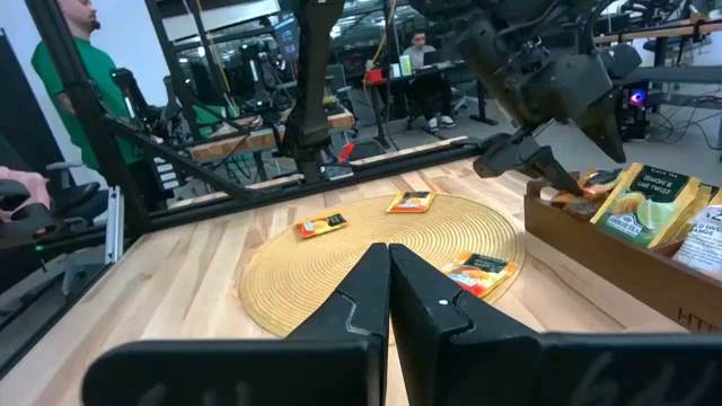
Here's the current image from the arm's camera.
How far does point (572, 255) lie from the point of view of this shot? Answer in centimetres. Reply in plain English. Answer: About 39.7 centimeters.
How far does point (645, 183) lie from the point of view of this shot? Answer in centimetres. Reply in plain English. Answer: About 34.6 centimeters.
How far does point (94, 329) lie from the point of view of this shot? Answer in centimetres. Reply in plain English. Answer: About 44.9 centimeters.
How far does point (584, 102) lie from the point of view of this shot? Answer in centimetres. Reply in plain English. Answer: About 32.4 centimeters.
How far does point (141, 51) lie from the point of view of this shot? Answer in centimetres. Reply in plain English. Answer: About 338.3 centimeters.
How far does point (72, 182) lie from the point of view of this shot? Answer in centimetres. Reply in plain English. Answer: About 273.4 centimeters.
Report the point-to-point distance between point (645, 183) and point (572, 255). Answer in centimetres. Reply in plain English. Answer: Just about 10.0 centimeters.
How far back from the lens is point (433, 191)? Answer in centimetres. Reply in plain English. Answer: Close to 64.6 centimeters.
